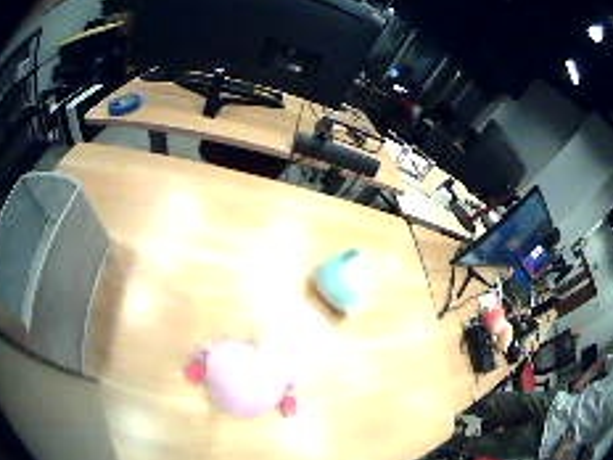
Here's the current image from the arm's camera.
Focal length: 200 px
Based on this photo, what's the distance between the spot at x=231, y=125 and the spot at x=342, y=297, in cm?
approx. 57.5 cm

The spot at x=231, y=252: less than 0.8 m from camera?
yes

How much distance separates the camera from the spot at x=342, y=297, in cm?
approx. 36.0 cm

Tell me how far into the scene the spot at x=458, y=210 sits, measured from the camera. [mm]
approx. 1043 mm

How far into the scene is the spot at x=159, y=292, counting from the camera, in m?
approx. 0.309 m

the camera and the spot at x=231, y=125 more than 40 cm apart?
yes

